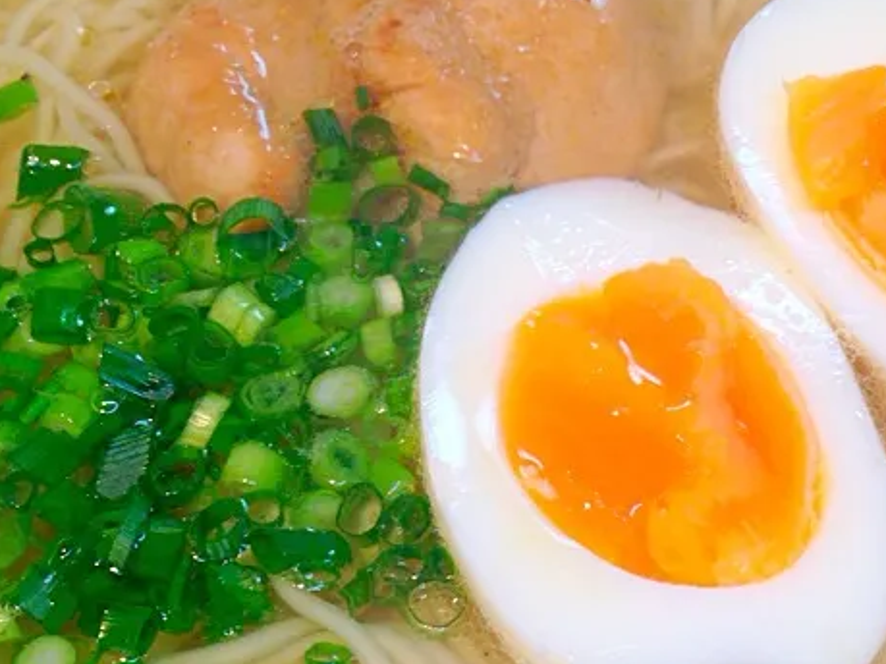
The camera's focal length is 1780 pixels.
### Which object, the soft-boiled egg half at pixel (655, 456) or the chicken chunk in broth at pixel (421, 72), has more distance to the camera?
The chicken chunk in broth

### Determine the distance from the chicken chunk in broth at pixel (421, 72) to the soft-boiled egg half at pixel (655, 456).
57 mm

